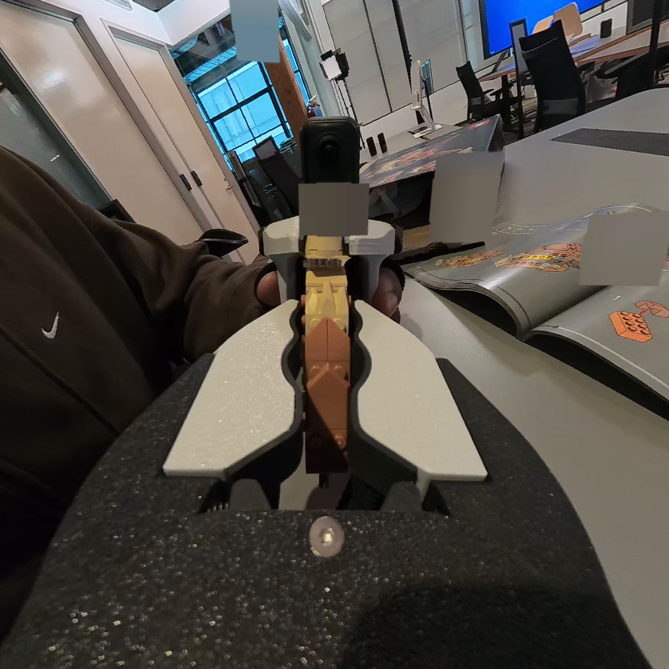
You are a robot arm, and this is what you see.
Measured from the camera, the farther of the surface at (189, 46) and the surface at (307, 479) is the surface at (189, 46).
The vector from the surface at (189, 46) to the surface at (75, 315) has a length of 202.4 in.
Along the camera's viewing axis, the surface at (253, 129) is 190.2 in out.
